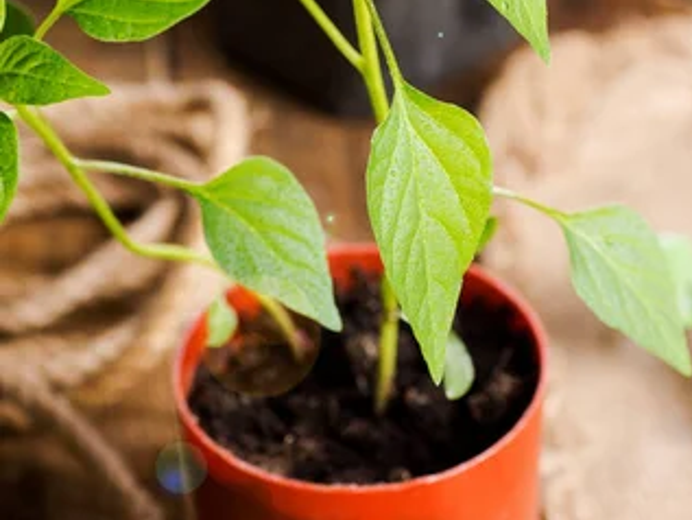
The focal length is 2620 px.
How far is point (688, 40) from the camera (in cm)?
75.3
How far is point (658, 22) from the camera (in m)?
0.77
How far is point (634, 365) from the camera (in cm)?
65.6
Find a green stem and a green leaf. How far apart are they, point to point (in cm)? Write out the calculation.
Green stem: at (378, 110), depth ≈ 51.7 cm
Green leaf: at (428, 208), depth ≈ 47.5 cm
Difference across the image ≈ 2.0 cm
Depth difference = 51.7 - 47.5 = 4.2 cm
Straight-line distance = √(difference across the image² + depth difference²) = √(2.0² + 4.2²) = 4.7 cm
